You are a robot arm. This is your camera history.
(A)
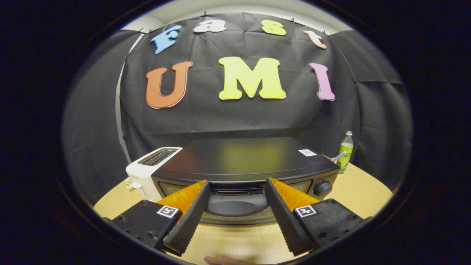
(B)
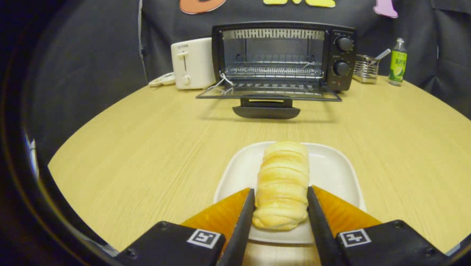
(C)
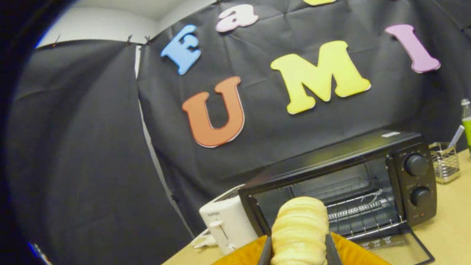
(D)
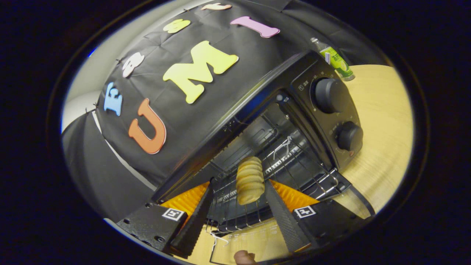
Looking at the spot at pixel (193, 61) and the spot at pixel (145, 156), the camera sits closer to the spot at pixel (193, 61).
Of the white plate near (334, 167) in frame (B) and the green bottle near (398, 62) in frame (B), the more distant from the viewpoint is the green bottle.
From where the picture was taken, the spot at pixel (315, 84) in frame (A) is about 53.0 cm away.
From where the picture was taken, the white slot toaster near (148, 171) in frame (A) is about 19.9 cm away.
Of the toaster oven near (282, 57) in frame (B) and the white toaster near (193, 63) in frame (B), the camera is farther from the toaster oven.
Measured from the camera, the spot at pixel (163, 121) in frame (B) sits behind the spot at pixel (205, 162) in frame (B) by 10.9 cm.
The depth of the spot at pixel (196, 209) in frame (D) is 8.1 cm.
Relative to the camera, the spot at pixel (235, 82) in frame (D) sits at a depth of 46.0 cm.
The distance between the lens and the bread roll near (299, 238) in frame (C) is 11.1 cm.
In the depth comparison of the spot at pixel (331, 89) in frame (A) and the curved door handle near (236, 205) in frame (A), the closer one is the curved door handle near (236, 205) in frame (A).
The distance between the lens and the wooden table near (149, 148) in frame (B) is 23.7 cm.
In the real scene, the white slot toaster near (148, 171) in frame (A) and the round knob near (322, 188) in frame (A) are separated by 33.2 cm, point to point.
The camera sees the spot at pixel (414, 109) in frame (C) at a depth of 49.9 cm.
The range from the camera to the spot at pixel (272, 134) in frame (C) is 74.1 cm.
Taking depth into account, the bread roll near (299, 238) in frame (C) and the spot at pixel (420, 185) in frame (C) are 21.8 cm apart.
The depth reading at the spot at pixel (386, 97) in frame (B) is 31.3 cm.
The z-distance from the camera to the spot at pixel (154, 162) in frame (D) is 58.5 cm.
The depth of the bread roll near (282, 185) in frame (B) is 12.4 cm.
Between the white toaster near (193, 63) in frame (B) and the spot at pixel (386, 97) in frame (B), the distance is 50.0 cm.
